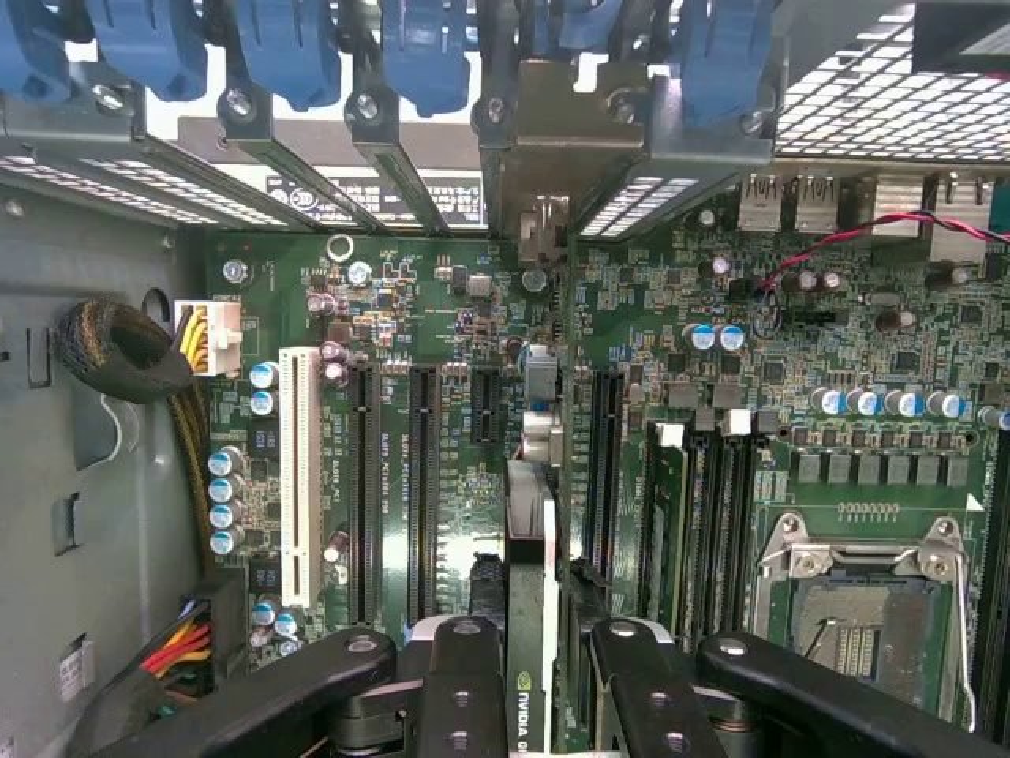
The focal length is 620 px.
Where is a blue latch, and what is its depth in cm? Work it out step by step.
Location: (428, 48)
Edge pixels: (384, 59), (466, 57)
Size in the image = √((466 − 384)² + (59 − 57)²) = 82 px
Real size ≈ 1.1 cm
Depth = focal length × real size / size in the image = 620 × 1.1 / 82 = 8.3 cm
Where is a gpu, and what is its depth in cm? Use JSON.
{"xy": [527, 555], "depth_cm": 13.6}
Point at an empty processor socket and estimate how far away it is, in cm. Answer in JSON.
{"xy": [860, 608], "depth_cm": 22.0}
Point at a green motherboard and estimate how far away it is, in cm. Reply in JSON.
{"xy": [441, 316], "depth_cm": 21.0}
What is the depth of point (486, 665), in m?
0.09
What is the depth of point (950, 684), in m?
0.22
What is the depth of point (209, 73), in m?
0.09
